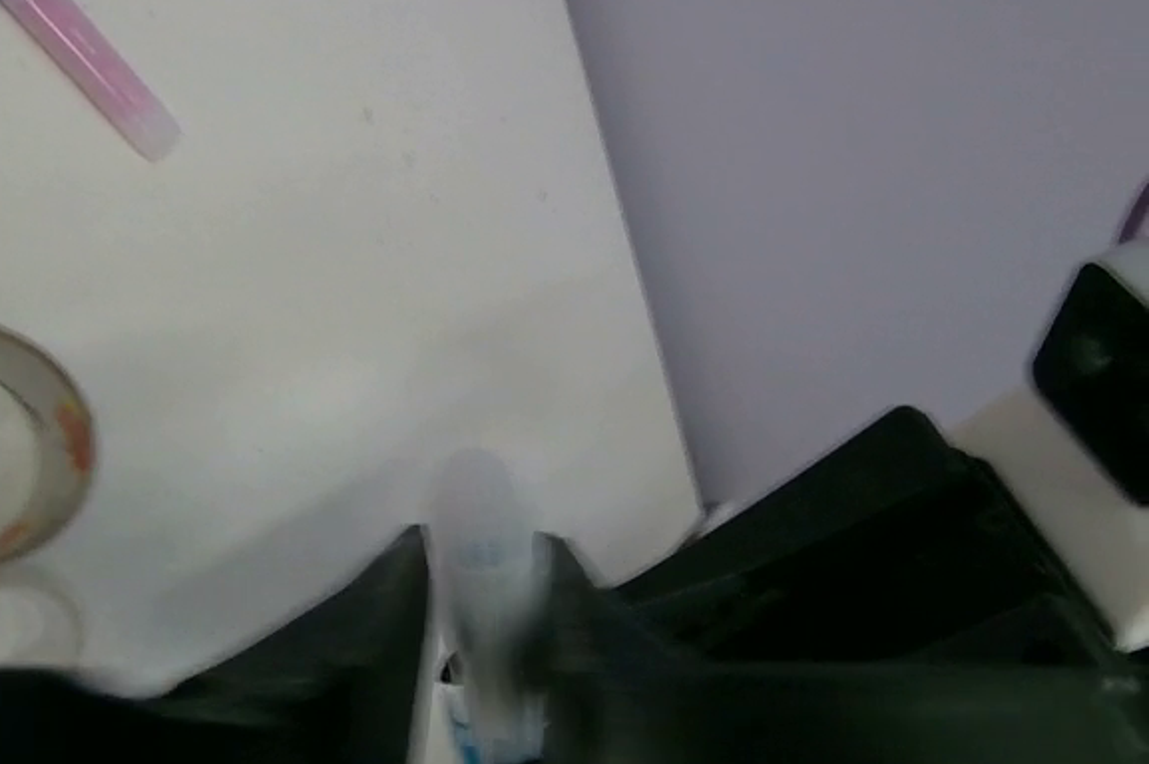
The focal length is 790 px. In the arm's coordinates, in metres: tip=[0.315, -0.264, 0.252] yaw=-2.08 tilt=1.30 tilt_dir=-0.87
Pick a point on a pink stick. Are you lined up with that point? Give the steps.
Pink stick: at (74, 54)
Going straight down, the gripper lands at: (4, 589)
Gap right in the image ~ -0.009 m (measured in the arm's xy plane; from this camera angle, the point appears right of the landing spot)
Gap up in the image ~ 0.226 m
Image right, in the arm's axes = (cos(yaw), sin(yaw)) = (cos(-2.08), sin(-2.08)) = (-0.487, -0.873)
Image up, in the arm's axes = (-sin(yaw), cos(yaw)) = (0.873, -0.487)
Move = gap right * image right + gap up * image up = -0.009 * (-0.487, -0.873) + 0.226 * (0.873, -0.487) = (0.202, -0.102) m
Goal = tip + move = (0.315, -0.264) + (0.202, -0.102) = (0.517, -0.366) m
Distance to move = sqrt(0.202**2 + (-0.102)**2) = 0.226 m
Lined up (within 0.02 m)? 0.226 >= 0.02, so no
